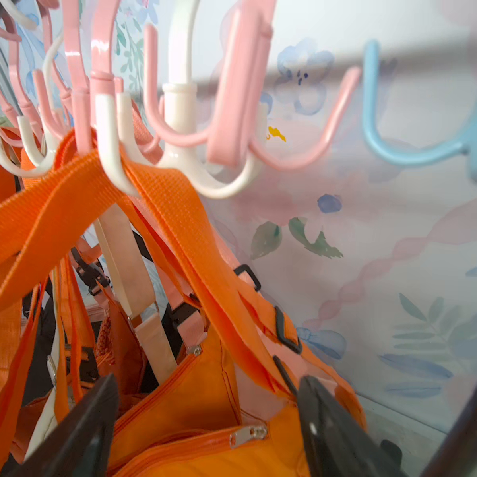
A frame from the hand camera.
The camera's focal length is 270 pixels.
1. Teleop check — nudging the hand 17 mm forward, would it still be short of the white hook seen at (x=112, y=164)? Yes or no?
Yes
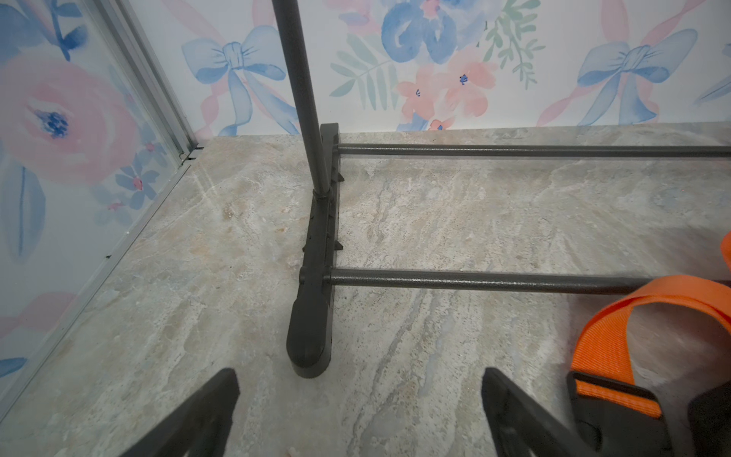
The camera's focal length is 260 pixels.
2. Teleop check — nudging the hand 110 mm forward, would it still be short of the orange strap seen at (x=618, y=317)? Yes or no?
No
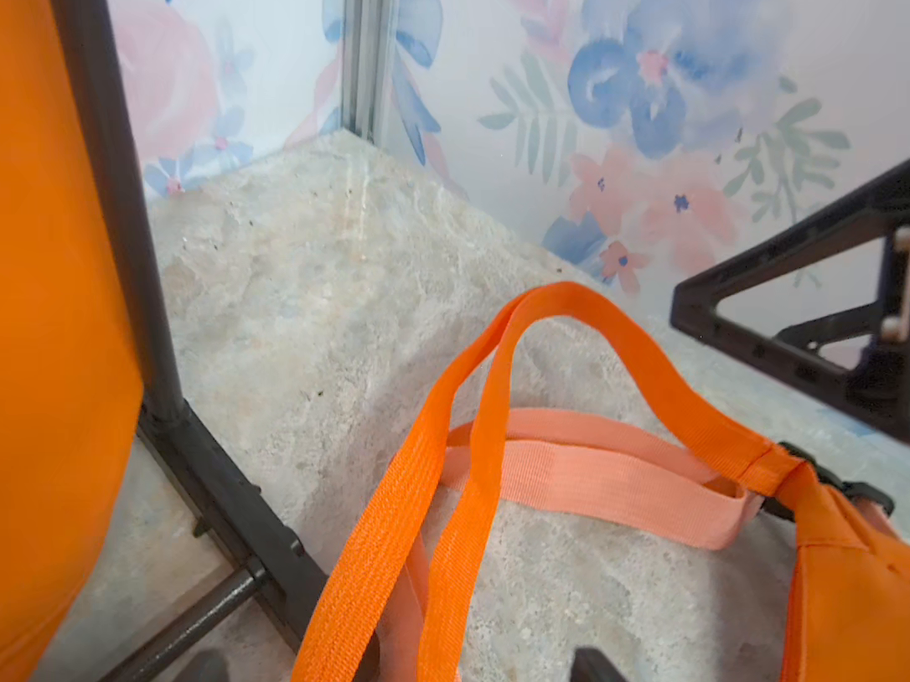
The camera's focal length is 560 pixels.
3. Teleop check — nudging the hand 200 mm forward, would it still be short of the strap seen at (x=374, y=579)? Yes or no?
No
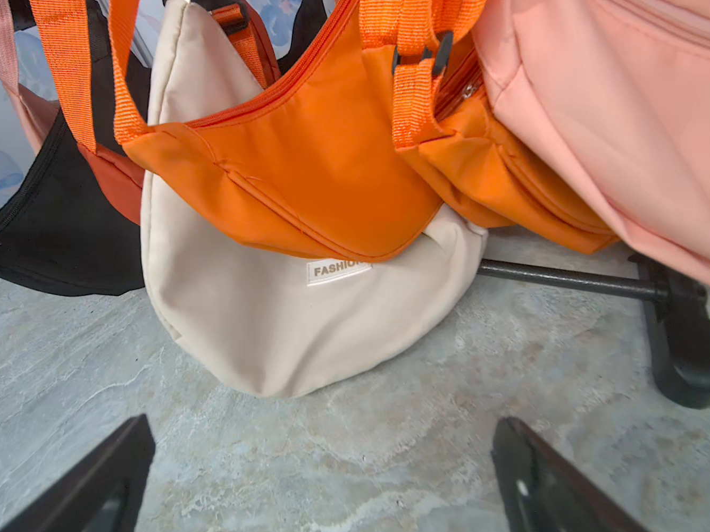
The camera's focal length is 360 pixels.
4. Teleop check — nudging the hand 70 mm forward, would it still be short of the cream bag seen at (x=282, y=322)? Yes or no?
Yes
